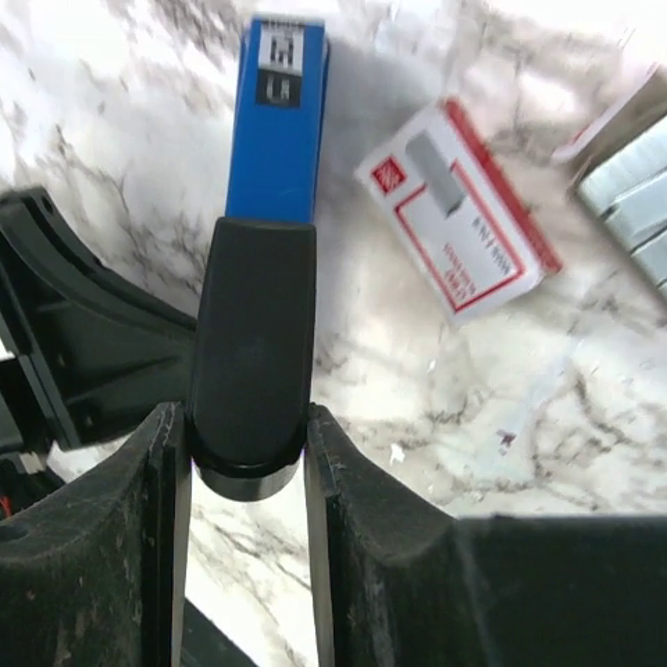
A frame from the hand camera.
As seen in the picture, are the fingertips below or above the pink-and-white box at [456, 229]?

In the picture, the fingertips are below the pink-and-white box at [456, 229].

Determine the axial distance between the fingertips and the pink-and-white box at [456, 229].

That'd be 0.074 m.

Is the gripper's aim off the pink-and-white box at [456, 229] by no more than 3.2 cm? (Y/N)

N

